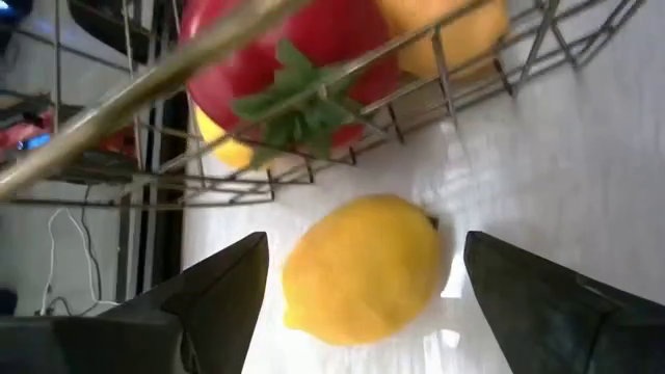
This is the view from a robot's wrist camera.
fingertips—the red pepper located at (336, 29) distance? Roughly 0.066 m.
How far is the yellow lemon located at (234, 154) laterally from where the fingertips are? Left by 0.056 m.
